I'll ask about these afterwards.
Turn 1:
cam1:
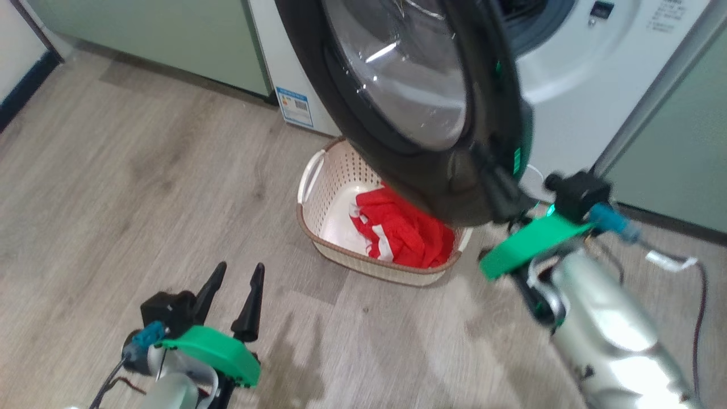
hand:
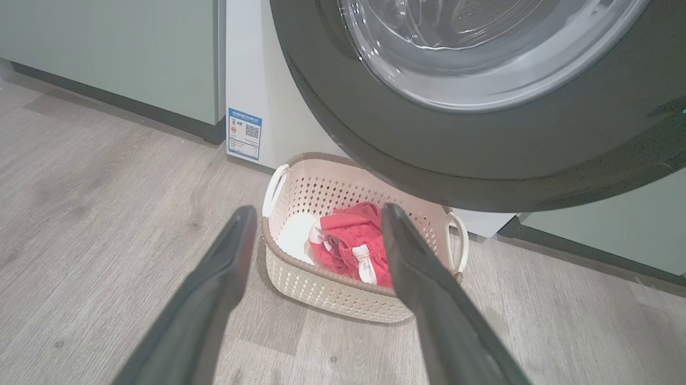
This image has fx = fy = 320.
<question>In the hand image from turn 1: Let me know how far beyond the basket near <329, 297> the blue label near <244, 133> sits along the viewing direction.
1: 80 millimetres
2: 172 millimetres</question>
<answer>2</answer>
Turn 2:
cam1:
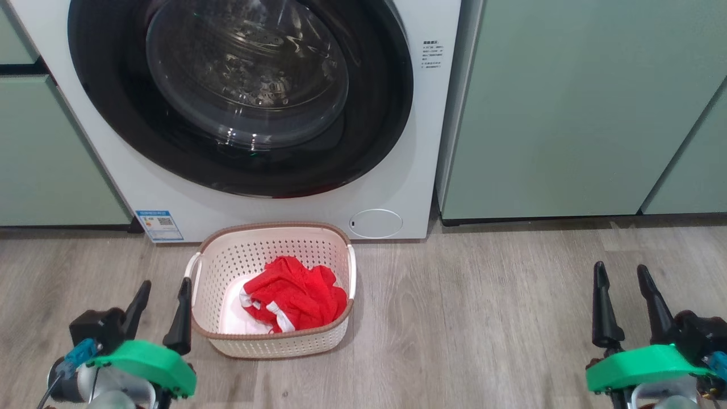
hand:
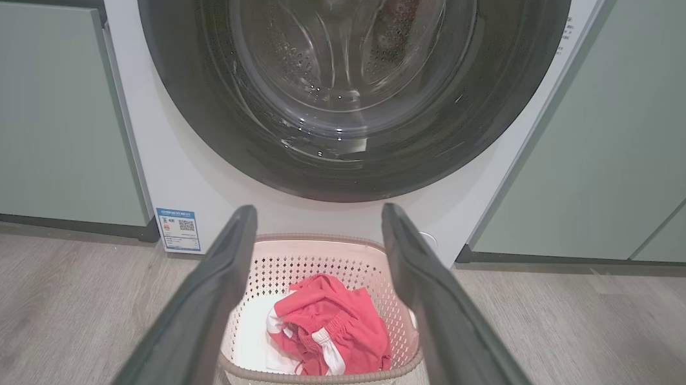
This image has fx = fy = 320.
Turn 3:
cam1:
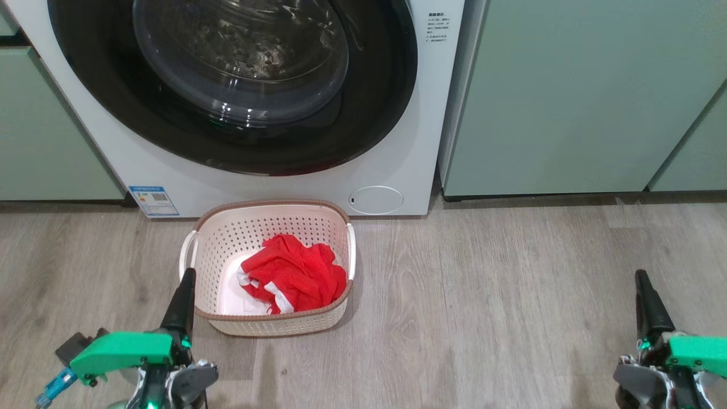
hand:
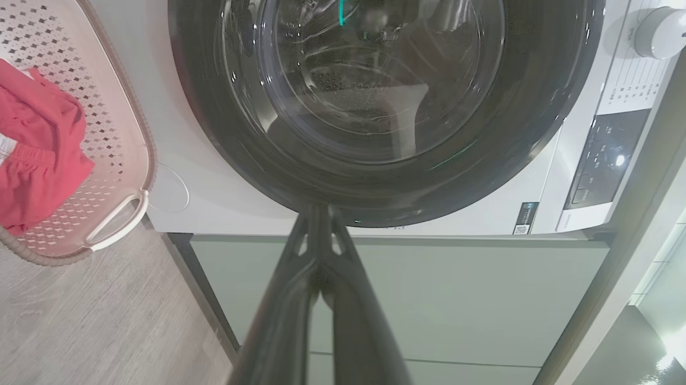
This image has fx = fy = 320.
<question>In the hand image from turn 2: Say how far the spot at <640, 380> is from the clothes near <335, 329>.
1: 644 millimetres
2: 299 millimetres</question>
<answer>1</answer>
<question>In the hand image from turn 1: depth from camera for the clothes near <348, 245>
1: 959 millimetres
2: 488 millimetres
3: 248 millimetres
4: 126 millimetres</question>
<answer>2</answer>
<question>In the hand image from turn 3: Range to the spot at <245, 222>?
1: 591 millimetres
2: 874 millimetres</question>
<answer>1</answer>
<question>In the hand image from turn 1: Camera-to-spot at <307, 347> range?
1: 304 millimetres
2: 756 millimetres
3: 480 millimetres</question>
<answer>3</answer>
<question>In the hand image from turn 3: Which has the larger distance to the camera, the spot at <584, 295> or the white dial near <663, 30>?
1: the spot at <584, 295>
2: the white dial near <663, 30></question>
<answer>1</answer>
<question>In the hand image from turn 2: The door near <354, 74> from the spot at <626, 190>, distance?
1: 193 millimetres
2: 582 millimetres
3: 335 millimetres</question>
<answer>2</answer>
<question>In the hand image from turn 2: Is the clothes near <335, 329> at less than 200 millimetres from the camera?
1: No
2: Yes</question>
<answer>1</answer>
